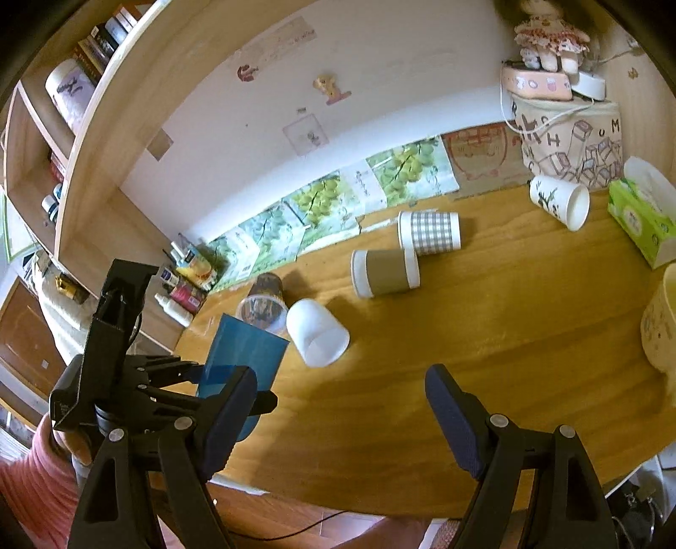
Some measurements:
Query: Find the distance between the blue cup at (247, 355) and the surface at (356, 326). Tell me briefly.
Result: Close to 20.3 cm.
Query: depth of the surface at (415, 348) relative to the blue cup at (247, 355), how much more
Answer in a sentence.
Result: It's 11.5 cm farther away.
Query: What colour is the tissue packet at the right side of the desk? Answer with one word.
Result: Green
Query: Would the surface at (279, 415) be more than 14 cm from the camera in this shot? True or false?
Result: true
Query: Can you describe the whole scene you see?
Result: Several cups lie on their sides on a desk that stands against a pale wall with pictures and stickers on it. Curved-looking shelves with books and bottles are on the left, and a doll sits on top of a fabric basket at the back right. A person's arm in a pink sleeve is visible at the lower left, near a second black gripper that is holding a cup.
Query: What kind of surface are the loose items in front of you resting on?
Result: They are resting on a wooden desk or table top.
Query: What distance is the wooden table at (486, 338) from the camera at? Answer in a sentence.
Result: It's roughly 26.0 cm from the lens.
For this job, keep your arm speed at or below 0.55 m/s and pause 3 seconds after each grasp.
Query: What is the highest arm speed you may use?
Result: 0.55 m/s
